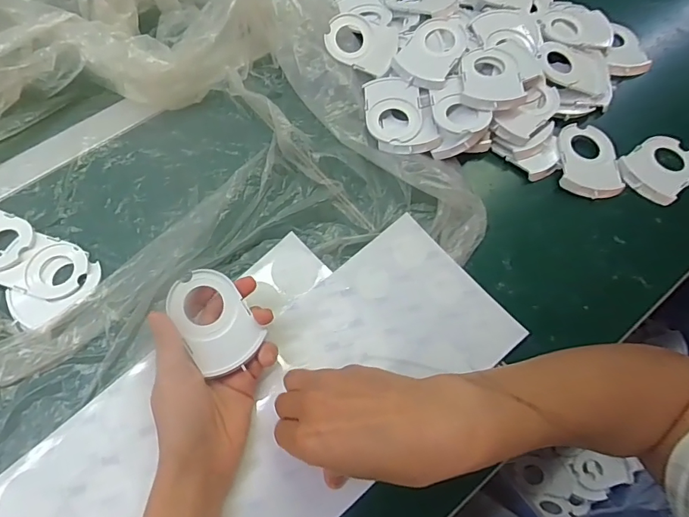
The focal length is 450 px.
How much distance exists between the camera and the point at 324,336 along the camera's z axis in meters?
0.380

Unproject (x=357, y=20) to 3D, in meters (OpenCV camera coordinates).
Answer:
(0.011, -0.250, 0.468)

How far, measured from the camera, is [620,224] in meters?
0.453

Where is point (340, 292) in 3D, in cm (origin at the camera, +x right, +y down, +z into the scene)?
(-0.5, 2.8, 39.3)

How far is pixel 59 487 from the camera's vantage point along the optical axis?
0.306 m

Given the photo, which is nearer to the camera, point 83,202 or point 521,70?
point 83,202

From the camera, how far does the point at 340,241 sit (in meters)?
0.409

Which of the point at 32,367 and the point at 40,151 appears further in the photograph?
the point at 40,151

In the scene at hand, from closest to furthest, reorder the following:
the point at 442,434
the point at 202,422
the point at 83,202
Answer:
the point at 442,434 < the point at 202,422 < the point at 83,202

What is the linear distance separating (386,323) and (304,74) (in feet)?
0.851

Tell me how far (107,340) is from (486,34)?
477 mm

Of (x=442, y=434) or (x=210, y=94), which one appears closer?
(x=442, y=434)

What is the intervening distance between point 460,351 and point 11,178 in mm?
446

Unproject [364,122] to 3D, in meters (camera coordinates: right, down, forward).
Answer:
(0.018, -0.136, 0.452)

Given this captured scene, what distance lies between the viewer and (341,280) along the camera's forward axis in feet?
1.303

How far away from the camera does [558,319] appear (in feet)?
1.351

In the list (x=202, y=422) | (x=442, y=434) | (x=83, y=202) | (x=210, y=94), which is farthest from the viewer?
(x=210, y=94)

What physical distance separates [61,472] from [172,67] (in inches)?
13.97

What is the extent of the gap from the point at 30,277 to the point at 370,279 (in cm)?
29.6

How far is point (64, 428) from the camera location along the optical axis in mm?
321

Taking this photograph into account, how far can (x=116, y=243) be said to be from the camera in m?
0.389

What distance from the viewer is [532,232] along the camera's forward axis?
0.439 metres

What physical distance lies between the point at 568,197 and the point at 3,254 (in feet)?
1.711
